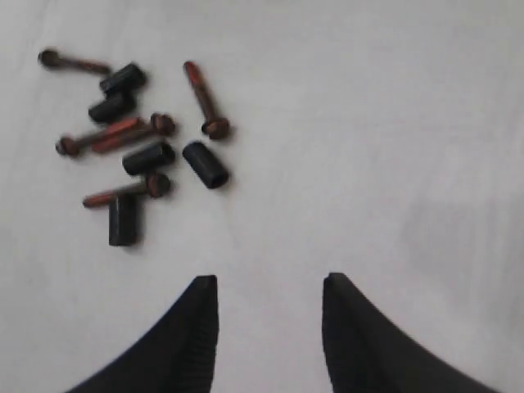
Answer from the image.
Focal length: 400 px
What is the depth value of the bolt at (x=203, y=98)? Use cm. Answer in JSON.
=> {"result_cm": 28.9}
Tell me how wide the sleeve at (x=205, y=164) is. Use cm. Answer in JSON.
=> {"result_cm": 1.8}
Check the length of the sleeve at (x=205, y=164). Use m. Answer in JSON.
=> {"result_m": 0.037}
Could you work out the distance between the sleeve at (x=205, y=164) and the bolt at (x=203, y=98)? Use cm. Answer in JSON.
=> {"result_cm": 5.2}
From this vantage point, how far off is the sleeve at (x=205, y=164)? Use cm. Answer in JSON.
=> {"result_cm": 26.8}
